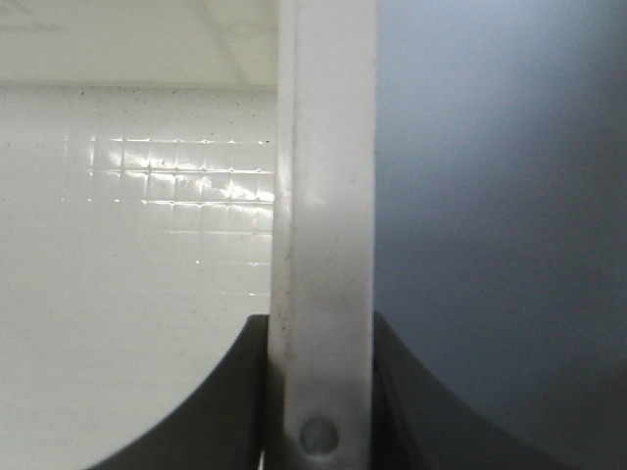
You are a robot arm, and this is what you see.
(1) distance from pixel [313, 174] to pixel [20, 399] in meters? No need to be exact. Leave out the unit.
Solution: 0.78
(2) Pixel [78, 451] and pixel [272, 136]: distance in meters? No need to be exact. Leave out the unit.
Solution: 0.50
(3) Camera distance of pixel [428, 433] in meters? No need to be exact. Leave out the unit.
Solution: 0.07
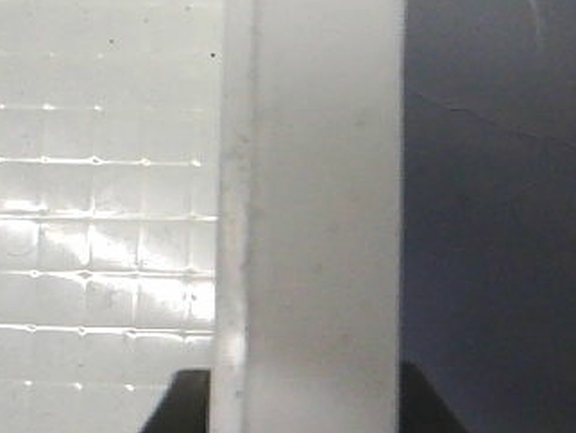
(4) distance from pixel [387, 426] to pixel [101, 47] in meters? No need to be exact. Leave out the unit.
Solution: 0.23
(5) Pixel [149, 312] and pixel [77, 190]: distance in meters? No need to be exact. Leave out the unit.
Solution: 0.05
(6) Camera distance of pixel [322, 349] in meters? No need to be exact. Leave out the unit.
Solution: 0.10
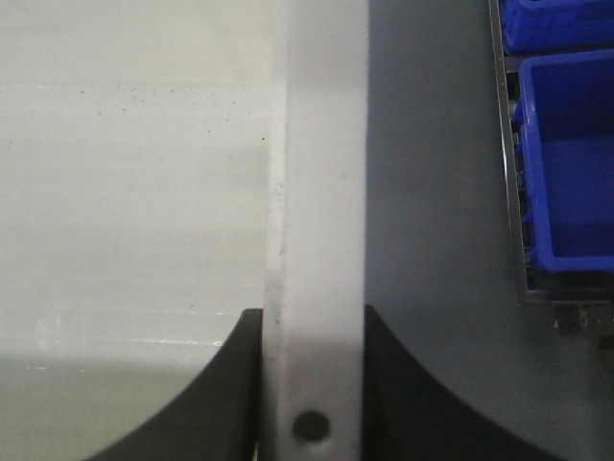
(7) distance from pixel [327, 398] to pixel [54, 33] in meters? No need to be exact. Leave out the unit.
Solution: 0.27
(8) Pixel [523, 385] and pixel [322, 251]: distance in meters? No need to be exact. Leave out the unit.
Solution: 1.01
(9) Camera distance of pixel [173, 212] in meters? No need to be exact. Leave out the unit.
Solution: 0.37
